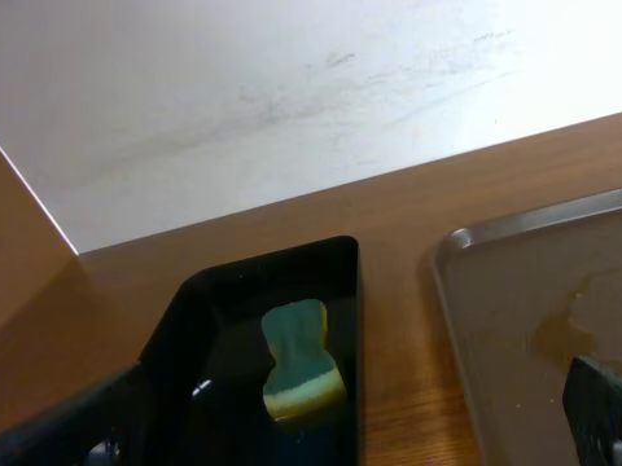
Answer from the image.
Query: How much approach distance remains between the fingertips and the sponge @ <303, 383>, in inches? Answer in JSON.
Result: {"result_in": 5.5}
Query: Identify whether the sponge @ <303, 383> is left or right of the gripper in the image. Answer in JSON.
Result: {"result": "left"}
